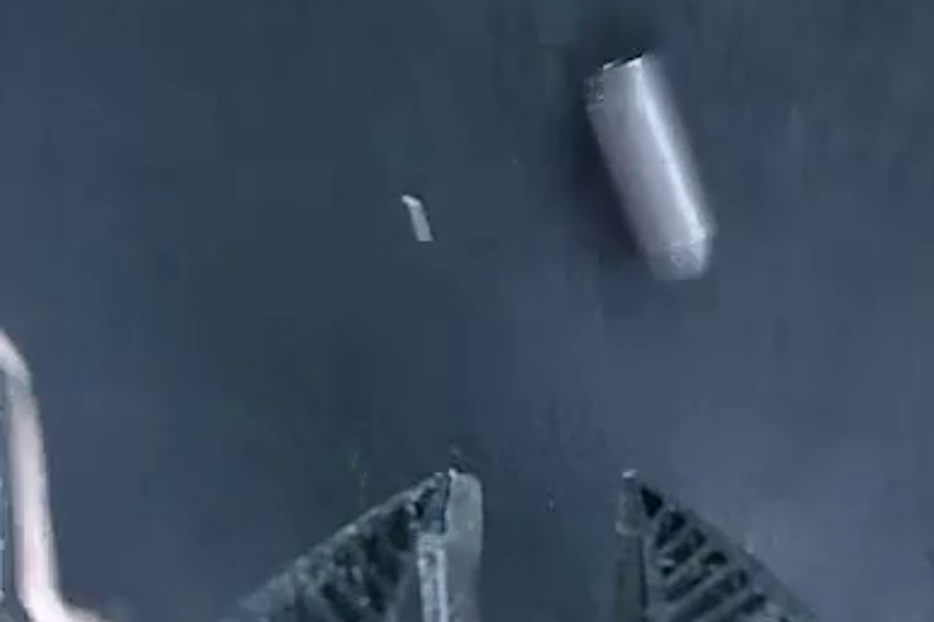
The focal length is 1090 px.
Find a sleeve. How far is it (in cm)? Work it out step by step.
Pixel: (652, 165)
Endpoints: (614, 61), (692, 279)
Size in the image = √((692 − 614)² + (279 − 61)²) = 232 px
Actual size ≈ 4.7 cm
Distance = focal length × actual size / size in the image = 1090 × 4.7 / 232 = 22.1 cm
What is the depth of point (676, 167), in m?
0.216
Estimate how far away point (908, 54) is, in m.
0.210
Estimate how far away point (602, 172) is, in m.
0.221
